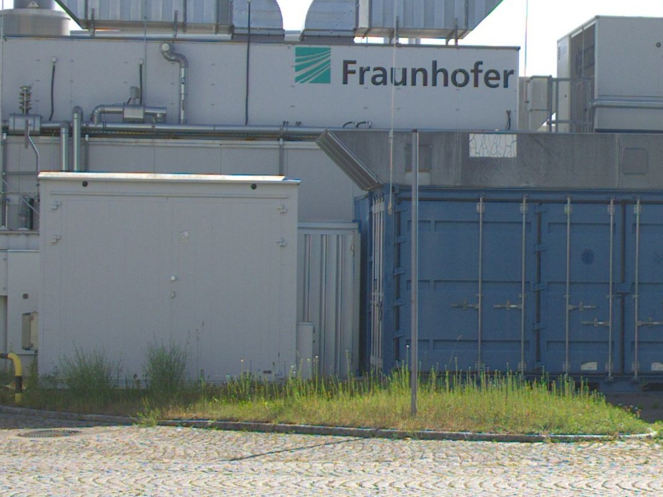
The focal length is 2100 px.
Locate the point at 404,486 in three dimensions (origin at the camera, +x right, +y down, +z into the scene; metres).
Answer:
(0.55, 1.78, 15.84)

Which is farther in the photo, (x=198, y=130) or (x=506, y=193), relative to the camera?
(x=198, y=130)

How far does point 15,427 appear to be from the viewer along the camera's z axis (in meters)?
22.5

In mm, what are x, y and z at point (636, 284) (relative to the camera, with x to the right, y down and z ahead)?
(3825, 443, 26233)

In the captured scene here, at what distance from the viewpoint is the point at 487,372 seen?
26.1 metres

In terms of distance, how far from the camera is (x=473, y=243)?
26.1 m

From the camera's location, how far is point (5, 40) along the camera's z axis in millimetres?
32122

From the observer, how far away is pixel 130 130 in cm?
3203

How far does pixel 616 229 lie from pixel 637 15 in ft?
22.8

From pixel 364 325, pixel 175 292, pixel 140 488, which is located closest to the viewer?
pixel 140 488

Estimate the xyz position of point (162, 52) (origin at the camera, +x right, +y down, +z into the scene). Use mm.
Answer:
(-2589, -2979, 32270)

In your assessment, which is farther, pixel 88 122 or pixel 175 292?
pixel 88 122

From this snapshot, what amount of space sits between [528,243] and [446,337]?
156 cm

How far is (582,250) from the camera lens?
26.2 meters

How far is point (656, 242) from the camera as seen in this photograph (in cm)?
2630

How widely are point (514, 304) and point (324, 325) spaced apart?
8.17 ft

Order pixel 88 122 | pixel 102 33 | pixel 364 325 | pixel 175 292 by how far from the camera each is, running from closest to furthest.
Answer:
pixel 175 292
pixel 364 325
pixel 88 122
pixel 102 33

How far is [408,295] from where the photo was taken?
26.1 m

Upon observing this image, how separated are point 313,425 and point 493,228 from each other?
18.2ft

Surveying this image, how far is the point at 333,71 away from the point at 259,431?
38.7 feet

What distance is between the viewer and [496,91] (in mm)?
32548

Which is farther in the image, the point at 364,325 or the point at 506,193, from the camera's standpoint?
the point at 364,325

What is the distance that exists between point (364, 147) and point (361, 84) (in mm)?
6482
